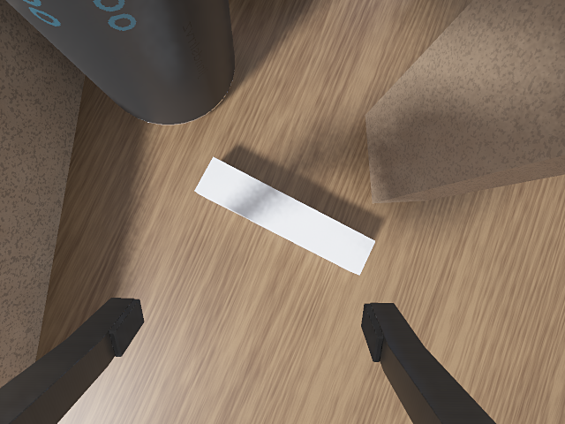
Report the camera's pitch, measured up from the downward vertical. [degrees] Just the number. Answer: 7
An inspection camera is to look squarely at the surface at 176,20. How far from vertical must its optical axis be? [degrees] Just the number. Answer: 90
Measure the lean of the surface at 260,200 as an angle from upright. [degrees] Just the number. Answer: 90
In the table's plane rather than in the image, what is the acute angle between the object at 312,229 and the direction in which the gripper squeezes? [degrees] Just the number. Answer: 26
